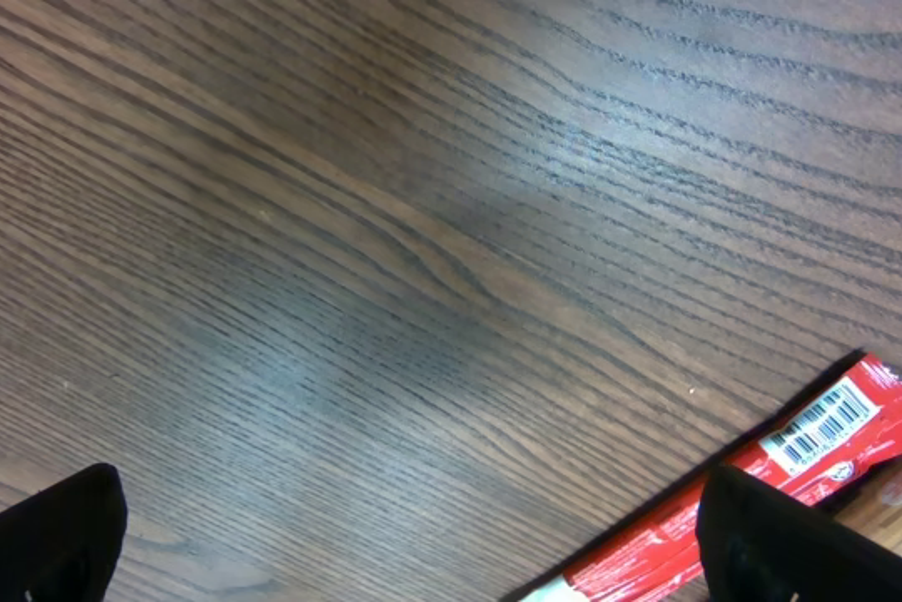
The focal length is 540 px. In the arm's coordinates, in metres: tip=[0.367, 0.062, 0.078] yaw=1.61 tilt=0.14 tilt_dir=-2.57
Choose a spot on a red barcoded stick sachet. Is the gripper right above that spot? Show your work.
Red barcoded stick sachet: pixel (866, 420)
Where the gripper would land: (419, 320)
Offset right in the picture ~ 0.142 m
Offset up in the picture ~ -0.027 m
Picture right, in the arm's axes = (cos(yaw), sin(yaw)) = (cos(1.61), sin(1.61)) = (-0.039, 0.999)
Picture up, in the arm's axes = (-sin(yaw), cos(yaw)) = (-0.999, -0.039)
Move = offset right * picture right + offset up * picture up = 0.142 * (-0.039, 0.999) + (-0.027) * (-0.999, -0.039) = (0.021, 0.143) m
Goal = tip + move = (0.367, 0.062) + (0.021, 0.143) = (0.388, 0.205) m
Length of the move = sqrt(0.021**2 + 0.143**2) = 0.145 m
Lined up (within 0.02 m)? 0.145 >= 0.02, so no
